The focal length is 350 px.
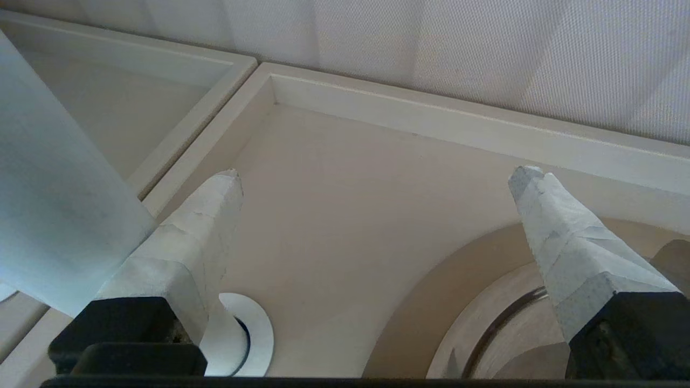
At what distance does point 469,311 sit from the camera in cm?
19.7

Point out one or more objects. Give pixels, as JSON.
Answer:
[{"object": "collar", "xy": [460, 332]}]

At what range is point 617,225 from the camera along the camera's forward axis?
0.776 ft

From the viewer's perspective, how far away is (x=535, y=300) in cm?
20.8
